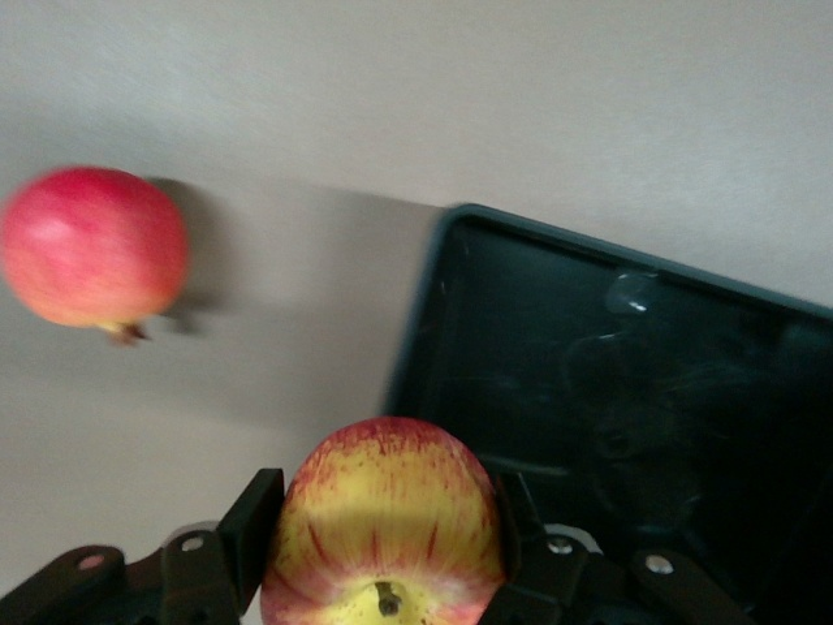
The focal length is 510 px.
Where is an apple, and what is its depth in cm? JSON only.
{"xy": [383, 521], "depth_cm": 12.2}
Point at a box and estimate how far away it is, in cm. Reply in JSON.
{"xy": [612, 391], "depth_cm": 31.4}
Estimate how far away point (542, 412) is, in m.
0.316
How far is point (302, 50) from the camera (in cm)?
25.7
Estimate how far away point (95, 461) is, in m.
0.322
